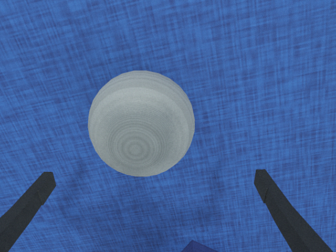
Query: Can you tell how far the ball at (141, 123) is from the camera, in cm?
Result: 12.4 cm
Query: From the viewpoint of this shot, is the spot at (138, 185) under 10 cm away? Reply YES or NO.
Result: NO
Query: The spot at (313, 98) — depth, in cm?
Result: 18.3 cm
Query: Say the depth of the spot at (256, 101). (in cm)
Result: 18.4 cm
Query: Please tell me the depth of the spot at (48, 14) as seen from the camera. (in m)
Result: 0.162 m
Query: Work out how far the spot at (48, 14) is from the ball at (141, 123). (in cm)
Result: 10.5 cm
